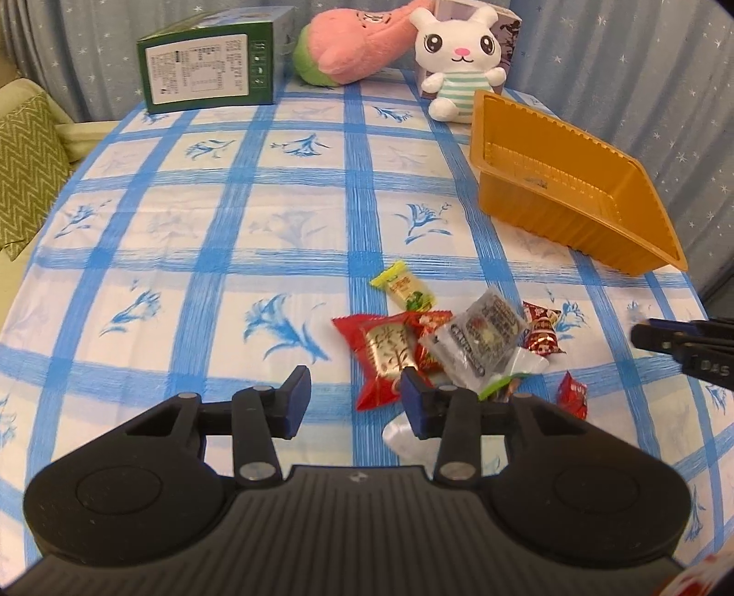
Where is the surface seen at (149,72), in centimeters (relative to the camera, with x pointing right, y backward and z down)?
(-29.6, -34.4, -31.0)

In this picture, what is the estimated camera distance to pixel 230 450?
0.174 metres

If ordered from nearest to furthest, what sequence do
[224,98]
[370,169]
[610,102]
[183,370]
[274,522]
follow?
[274,522] → [183,370] → [370,169] → [224,98] → [610,102]

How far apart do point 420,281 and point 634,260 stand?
0.243m

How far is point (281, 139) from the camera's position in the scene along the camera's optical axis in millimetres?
364

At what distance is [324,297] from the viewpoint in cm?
24.7

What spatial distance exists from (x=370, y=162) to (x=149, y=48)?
36.1cm

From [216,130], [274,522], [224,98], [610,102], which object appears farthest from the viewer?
[610,102]

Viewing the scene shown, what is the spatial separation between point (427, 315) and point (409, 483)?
0.589ft

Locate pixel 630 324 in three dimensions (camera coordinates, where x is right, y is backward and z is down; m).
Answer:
(0.271, -0.262, 0.034)

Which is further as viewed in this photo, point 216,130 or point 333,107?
point 333,107

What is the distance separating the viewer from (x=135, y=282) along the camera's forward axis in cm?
23.4

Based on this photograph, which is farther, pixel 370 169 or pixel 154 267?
pixel 370 169

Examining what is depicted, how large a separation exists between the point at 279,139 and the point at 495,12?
1.203 feet

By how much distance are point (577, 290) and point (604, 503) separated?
11.47 inches

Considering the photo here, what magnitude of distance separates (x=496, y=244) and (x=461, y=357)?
15.6 centimetres

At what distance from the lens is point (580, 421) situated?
7.0 centimetres

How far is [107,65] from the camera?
679mm

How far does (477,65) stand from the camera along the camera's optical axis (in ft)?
1.205

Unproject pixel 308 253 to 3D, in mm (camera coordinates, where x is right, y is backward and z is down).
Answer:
(-40, -269, -29)

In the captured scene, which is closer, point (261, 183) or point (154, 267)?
point (154, 267)

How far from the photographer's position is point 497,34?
0.383 metres

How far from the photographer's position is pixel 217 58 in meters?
0.353
